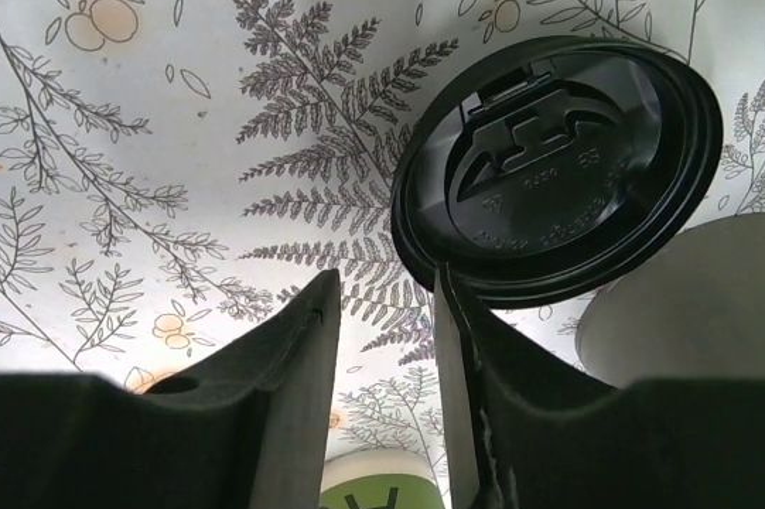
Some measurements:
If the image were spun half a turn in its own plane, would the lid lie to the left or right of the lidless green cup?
left
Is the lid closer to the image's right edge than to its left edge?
yes
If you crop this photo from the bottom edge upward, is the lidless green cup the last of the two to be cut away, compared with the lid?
no
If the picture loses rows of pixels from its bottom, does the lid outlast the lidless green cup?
yes
